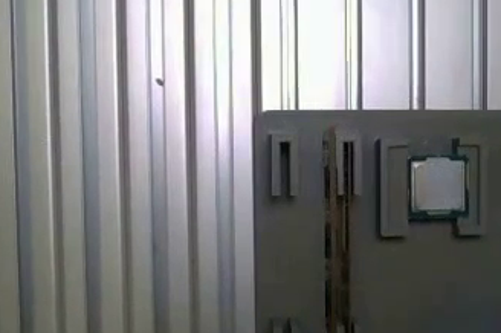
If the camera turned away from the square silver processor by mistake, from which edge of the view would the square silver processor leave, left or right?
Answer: Right.
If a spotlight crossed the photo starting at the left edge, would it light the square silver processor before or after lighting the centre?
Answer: After.
